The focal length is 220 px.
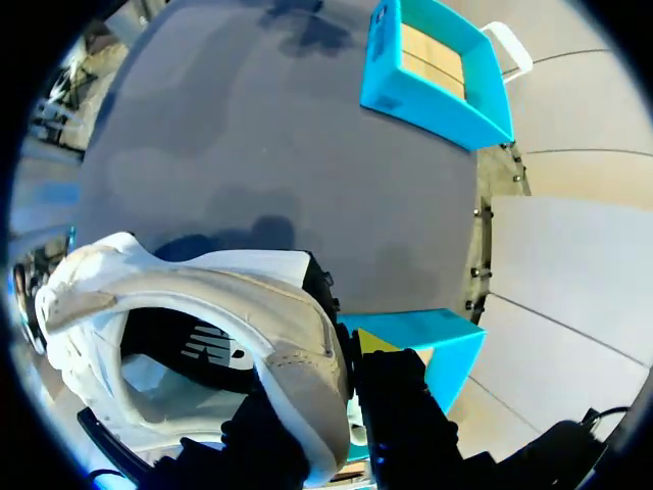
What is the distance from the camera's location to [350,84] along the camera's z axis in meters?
0.33

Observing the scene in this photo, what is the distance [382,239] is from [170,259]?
396 millimetres

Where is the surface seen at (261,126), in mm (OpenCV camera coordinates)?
(-134, -212, 301)

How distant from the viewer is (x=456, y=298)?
495 millimetres

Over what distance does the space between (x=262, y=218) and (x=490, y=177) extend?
193.8 centimetres

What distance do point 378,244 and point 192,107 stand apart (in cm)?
44.4

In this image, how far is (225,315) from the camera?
0.07 meters

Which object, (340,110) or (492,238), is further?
(492,238)

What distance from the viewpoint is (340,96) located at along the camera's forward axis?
32.6 cm

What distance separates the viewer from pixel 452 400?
383 mm

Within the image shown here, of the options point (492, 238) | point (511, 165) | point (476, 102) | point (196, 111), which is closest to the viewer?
point (196, 111)

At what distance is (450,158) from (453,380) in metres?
0.53

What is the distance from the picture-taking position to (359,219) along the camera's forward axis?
381 millimetres

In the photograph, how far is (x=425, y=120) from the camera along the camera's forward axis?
0.35 metres

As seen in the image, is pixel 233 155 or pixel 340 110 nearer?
pixel 233 155

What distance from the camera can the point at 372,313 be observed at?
1.395ft

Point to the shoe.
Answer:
(205,297)

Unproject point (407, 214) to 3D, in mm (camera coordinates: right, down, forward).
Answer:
(132, -72, 408)
